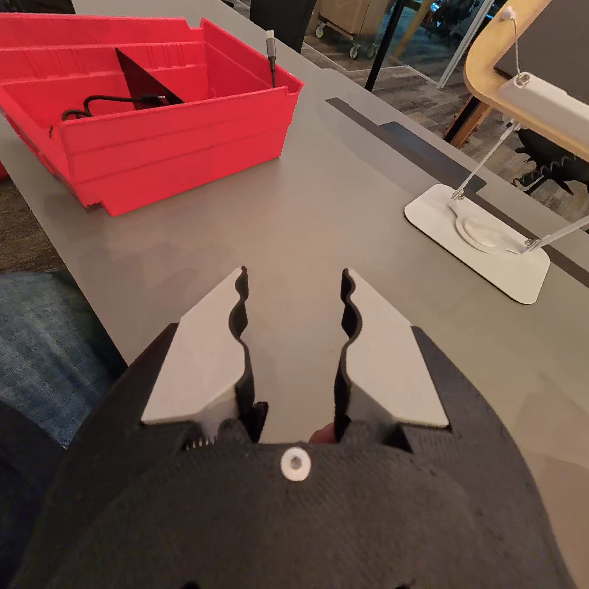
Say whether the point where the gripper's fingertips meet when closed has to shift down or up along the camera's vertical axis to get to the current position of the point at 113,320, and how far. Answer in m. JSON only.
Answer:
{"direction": "down", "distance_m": 0.038}

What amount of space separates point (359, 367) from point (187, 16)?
1.04m

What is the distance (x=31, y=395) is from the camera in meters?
0.20

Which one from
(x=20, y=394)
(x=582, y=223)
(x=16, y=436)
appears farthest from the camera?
(x=582, y=223)

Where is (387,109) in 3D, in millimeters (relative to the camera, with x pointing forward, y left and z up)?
(620, -234, 465)

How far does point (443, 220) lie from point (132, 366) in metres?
0.47

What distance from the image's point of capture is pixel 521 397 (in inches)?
10.51

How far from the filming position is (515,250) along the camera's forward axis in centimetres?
39.6

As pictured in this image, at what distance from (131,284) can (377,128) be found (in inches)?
22.85

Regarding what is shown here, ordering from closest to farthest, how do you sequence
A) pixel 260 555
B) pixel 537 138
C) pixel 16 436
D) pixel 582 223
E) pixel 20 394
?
pixel 260 555, pixel 16 436, pixel 20 394, pixel 582 223, pixel 537 138

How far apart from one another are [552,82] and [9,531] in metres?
0.57

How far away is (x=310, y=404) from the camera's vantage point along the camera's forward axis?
0.717ft

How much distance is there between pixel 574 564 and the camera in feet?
0.64

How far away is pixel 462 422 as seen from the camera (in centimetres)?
6.1

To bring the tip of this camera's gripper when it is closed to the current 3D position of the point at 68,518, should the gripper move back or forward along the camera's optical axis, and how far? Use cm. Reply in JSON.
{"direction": "back", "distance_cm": 10.7}

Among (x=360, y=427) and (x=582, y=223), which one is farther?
(x=582, y=223)

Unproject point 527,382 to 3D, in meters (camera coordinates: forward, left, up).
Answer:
(0.279, -0.263, -0.099)

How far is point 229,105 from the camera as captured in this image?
270 mm

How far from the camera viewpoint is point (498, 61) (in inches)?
10.79

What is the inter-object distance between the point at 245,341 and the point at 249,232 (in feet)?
0.47

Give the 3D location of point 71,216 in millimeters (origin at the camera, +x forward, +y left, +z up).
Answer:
(266, 240, 84)

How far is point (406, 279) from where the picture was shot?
1.060 ft

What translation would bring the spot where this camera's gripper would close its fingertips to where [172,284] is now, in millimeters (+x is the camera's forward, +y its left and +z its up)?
(98, 124, -4)

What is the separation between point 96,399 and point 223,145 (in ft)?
1.00

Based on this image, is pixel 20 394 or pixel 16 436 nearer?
pixel 16 436

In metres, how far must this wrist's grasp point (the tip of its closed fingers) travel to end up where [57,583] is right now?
0.13

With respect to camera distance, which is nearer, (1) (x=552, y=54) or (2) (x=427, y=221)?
(1) (x=552, y=54)
